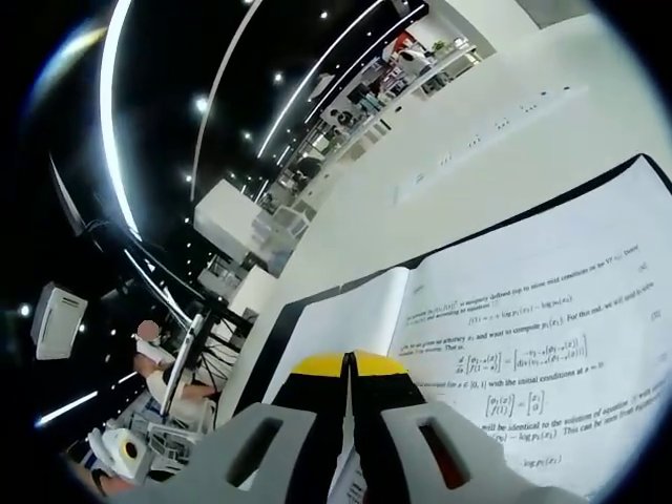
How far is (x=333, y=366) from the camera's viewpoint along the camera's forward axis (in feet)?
0.298

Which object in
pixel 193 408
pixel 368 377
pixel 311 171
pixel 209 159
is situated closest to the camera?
pixel 368 377

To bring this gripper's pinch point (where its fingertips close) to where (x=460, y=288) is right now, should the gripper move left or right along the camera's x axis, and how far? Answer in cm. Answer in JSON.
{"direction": "right", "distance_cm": 6.3}

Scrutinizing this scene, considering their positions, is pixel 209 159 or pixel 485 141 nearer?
pixel 485 141

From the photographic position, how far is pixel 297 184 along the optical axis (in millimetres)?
4474

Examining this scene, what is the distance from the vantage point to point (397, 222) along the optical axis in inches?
10.30

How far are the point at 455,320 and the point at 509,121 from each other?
25.0 cm

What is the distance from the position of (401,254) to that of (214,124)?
159.68 inches

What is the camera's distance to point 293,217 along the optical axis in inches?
124.25

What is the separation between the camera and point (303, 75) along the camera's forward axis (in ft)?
11.029

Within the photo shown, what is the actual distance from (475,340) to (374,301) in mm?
107

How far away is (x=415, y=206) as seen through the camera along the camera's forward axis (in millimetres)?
250

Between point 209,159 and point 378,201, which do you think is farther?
point 209,159

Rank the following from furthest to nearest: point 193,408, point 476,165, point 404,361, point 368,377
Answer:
point 193,408
point 476,165
point 404,361
point 368,377

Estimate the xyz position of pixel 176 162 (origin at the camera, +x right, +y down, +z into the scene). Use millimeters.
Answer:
(-2705, -1527, 2576)

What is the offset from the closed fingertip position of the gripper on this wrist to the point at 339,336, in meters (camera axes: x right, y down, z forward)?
(-0.009, 0.014, 0.076)

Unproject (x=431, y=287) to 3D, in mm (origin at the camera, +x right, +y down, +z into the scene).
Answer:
(57, 20, 137)

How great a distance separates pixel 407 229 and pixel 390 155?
14.09 inches

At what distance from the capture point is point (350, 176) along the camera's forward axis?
770 millimetres

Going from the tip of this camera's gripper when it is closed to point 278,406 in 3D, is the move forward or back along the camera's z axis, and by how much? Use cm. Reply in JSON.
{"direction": "back", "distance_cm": 6.9}

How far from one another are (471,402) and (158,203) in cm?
440.2

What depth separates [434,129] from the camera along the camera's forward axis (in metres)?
0.367

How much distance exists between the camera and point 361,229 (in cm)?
34.5

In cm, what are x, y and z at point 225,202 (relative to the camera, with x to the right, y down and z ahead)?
(-250.3, -114.7, 407.8)

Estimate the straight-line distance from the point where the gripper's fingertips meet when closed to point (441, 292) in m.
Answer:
0.069

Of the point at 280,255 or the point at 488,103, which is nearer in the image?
the point at 488,103

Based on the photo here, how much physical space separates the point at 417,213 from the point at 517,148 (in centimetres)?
13.5
